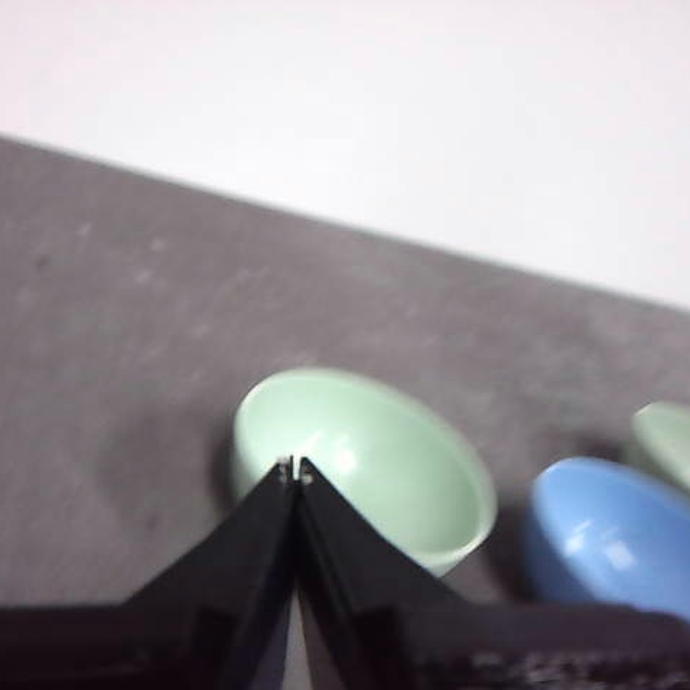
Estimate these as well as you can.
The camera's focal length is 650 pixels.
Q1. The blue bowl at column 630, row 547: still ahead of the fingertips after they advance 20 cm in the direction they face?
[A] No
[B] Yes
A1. [B]

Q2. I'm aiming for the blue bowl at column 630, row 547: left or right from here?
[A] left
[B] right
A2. [B]

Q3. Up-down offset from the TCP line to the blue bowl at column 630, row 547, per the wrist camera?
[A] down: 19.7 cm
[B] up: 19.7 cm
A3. [A]

